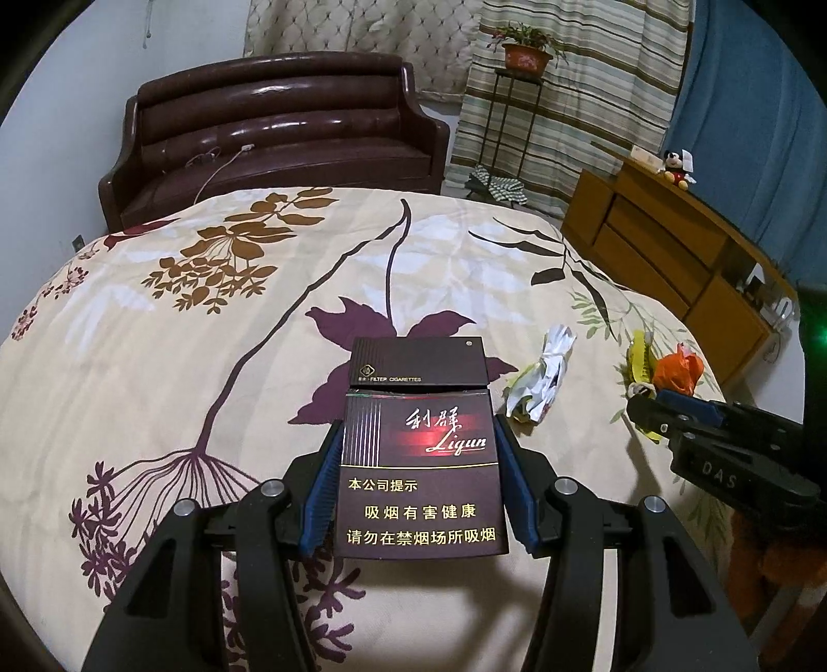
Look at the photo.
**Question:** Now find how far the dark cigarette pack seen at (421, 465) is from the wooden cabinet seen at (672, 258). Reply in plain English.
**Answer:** A string stretched from the wooden cabinet to the dark cigarette pack would measure 58.5 in.

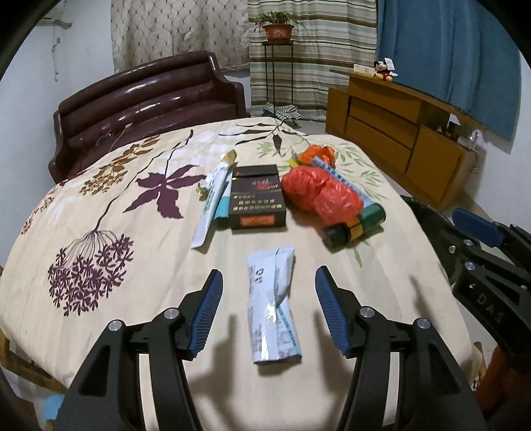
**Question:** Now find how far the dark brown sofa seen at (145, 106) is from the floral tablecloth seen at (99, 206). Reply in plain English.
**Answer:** A string stretched from the floral tablecloth to the dark brown sofa would measure 75.7 in.

